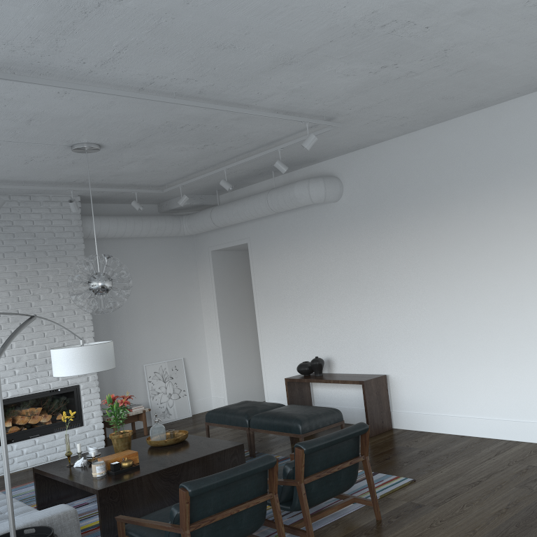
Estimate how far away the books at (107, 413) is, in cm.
820.3
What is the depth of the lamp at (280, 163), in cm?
635.0
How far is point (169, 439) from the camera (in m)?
5.793
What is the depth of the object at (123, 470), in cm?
500.0
